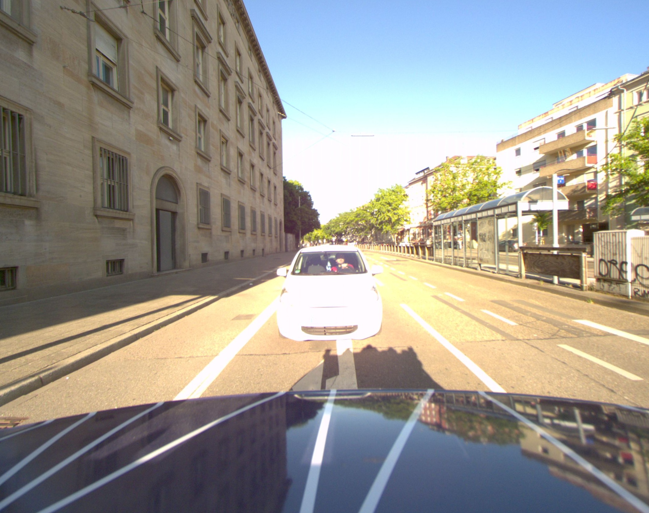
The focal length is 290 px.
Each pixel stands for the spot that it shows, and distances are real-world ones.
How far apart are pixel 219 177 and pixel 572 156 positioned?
3753 cm

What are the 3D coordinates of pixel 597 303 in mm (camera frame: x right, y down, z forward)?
(5971, 1035, 6145)

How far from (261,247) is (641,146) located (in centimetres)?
3163

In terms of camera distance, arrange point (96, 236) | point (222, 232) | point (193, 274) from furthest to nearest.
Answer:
point (222, 232), point (193, 274), point (96, 236)

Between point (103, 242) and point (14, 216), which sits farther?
point (103, 242)

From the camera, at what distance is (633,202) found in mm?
26107

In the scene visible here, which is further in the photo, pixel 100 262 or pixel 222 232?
pixel 222 232

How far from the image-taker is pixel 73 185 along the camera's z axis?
27.6 ft

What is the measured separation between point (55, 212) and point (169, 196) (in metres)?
5.91

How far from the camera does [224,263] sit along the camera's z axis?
19.2m

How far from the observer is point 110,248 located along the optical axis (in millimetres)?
9768

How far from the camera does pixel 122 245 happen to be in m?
10.3

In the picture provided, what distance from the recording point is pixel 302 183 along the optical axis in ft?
203

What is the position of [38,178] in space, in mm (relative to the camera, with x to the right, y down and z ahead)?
(-7198, -1970, 7426)

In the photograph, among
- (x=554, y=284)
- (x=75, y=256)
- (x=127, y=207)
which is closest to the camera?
(x=554, y=284)

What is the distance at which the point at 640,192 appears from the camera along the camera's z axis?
843 inches

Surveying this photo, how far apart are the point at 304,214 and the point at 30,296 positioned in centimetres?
4744

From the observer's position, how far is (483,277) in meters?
10.7

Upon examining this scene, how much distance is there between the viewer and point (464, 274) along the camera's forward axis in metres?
12.3

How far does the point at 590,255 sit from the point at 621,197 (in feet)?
80.6

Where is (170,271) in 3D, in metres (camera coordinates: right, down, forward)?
(-7.14, 0.65, 13.64)

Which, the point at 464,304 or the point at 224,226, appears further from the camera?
the point at 224,226

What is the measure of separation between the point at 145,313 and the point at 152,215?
6.32 m
